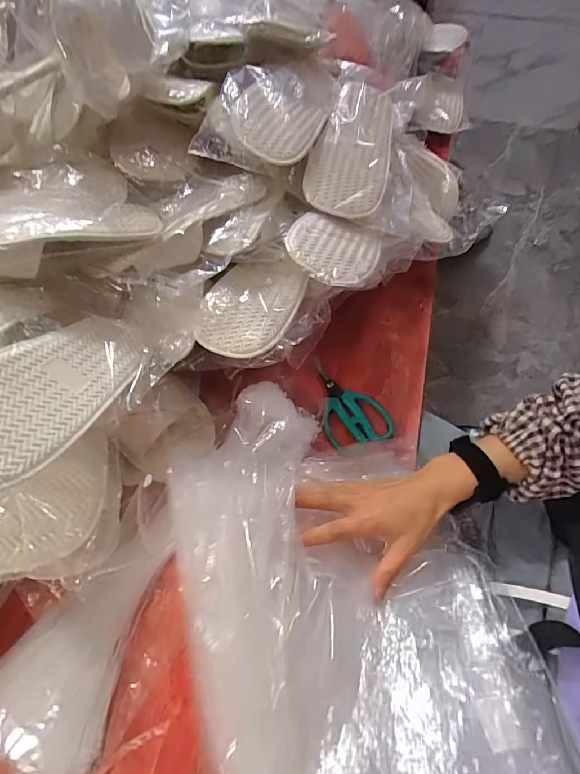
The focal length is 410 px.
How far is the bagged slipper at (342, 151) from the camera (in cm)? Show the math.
Edge pixels: (368, 85), (336, 217)
True span across the line of sight: about 17.1 cm
Span in the image = sqrt((368 - 336)^2 + (217 - 85)^2) = 136 px
Distance = focal length * true span / span in the image = 410 * 17.1 / 136 = 51.6 cm
